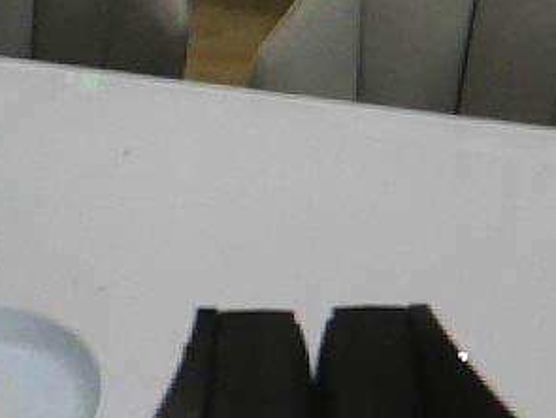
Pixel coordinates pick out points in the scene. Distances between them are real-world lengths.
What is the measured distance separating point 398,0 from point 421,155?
29.6 cm

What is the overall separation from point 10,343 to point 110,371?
2.76 inches

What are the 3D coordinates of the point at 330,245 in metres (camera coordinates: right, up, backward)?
(0.041, -0.029, -0.732)

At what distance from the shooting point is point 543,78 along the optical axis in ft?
3.462

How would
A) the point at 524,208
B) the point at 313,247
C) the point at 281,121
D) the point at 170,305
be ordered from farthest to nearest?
the point at 281,121, the point at 524,208, the point at 313,247, the point at 170,305

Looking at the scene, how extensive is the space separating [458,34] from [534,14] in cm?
9.4

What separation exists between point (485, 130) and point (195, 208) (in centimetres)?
33.8

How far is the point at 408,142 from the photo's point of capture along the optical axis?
90.8cm

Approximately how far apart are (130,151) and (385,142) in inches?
9.68

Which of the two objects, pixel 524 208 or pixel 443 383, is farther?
pixel 524 208

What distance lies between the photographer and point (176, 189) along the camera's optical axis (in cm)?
80.0

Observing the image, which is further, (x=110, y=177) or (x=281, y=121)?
(x=281, y=121)

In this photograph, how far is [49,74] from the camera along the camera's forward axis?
1020mm

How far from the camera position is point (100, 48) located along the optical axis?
1279mm

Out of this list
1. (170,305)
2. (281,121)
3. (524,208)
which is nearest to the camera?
(170,305)

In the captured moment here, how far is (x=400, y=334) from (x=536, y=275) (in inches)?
24.52

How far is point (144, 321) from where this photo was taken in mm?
635

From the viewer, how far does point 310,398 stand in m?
0.102

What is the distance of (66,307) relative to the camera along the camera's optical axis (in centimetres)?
64.7

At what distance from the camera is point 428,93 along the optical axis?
1120 millimetres

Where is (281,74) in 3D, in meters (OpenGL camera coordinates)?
(0.004, 0.157, -1.074)

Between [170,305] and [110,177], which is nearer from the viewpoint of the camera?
[170,305]

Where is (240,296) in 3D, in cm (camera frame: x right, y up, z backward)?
(-2.7, -6.2, -66.7)
